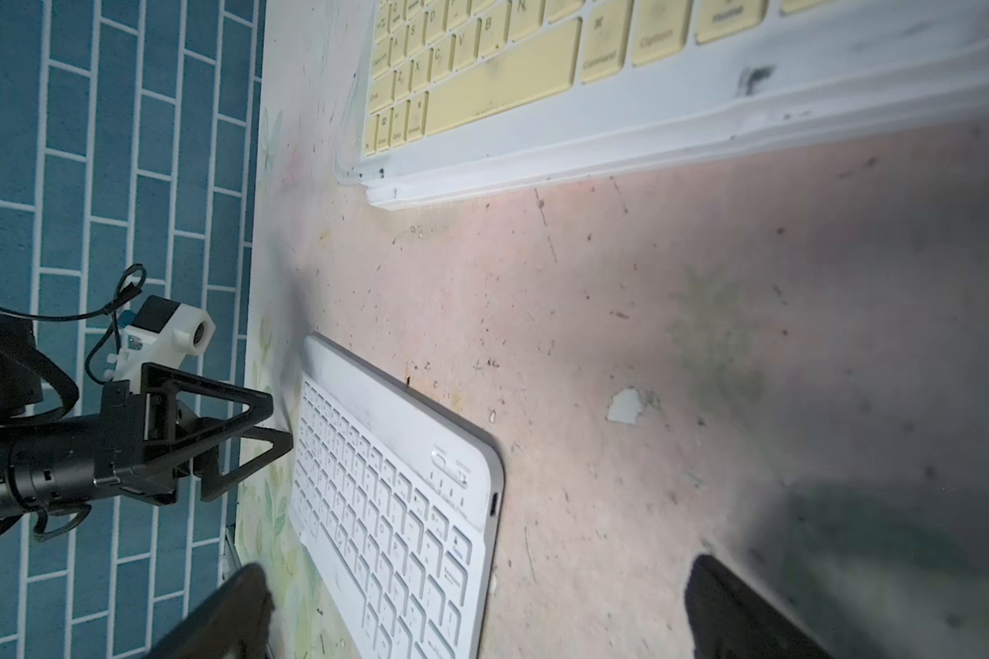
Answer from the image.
the half-hidden yellow keyboard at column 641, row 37 left/right of gripper ... right
forward distance from the jaw tips along the tool axis to the half-hidden yellow keyboard (centimeters) ... 6.5
Camera frame vertical offset sign from the tool axis for the half-hidden yellow keyboard ... up
